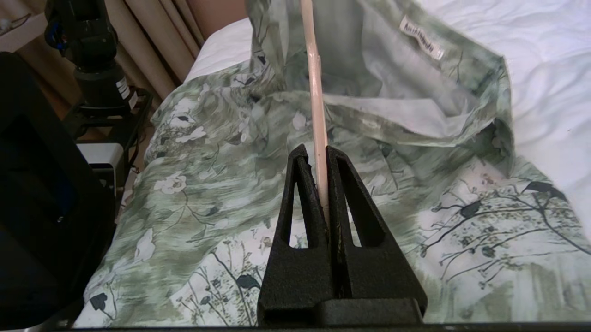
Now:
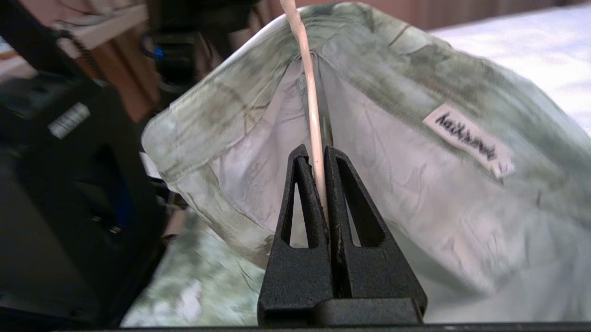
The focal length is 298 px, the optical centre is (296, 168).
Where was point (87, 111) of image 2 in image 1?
out of view
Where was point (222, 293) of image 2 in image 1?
[175, 233]
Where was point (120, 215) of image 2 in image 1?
[61, 199]
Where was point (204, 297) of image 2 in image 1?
[158, 240]
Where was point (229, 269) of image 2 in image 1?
[179, 214]
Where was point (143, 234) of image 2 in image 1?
[91, 216]
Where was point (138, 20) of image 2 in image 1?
[43, 28]
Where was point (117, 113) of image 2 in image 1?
[27, 86]
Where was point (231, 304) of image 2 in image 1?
[184, 239]
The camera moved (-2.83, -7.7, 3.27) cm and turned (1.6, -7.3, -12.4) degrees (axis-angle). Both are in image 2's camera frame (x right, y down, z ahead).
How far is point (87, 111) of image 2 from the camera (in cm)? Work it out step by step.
In image 1: out of view, so can't triangulate
Estimated depth ~ 28.5 cm
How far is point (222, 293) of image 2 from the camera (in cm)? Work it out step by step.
In image 1: (175, 233)
Lens distortion: small
Corrected for the turn = (175, 233) rotated by (-1.6, 7.3, 12.4) degrees = (205, 216)
Parallax in y = 216 - 293 = -77 px
Pixels from centre = 216 - 168 = 48 px
Depth = (focal length * move down - pixels from centre * move ahead) / parallax = (298 * (-7.7) - 48 * 3.27) / (-77) = (-2294.6 - 156.96) / (-77) = -2451.56 / (-77) = 31.8 cm
